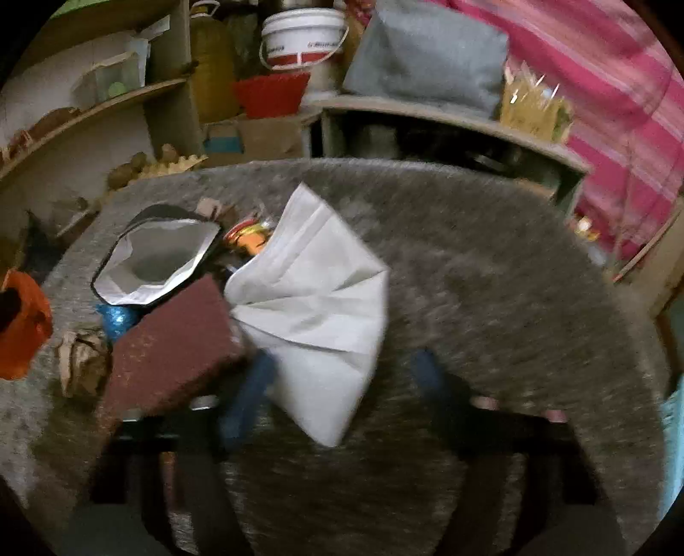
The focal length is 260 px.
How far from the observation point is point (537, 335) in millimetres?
140

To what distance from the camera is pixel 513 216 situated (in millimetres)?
245

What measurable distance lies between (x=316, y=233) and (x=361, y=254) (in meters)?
0.023

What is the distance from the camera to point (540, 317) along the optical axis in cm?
15.0

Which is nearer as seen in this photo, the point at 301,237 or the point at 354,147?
the point at 301,237

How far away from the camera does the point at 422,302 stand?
0.546ft

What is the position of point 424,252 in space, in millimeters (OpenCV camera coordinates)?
(64, -23, 202)

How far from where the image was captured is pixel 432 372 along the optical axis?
92mm

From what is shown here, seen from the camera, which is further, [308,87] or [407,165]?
[308,87]

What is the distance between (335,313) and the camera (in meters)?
0.109

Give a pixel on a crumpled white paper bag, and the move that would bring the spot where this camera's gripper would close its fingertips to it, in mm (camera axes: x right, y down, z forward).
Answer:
(316,300), offset (-12, -28, -16)

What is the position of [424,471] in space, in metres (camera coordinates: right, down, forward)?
(0.037, 0.087, 0.094)

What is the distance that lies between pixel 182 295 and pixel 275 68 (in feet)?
2.878

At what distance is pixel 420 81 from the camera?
1.753 feet

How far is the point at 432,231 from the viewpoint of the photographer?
22.2 centimetres

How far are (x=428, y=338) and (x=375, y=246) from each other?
3.52 inches

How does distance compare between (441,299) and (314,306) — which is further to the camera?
(441,299)

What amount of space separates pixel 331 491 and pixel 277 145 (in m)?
0.649
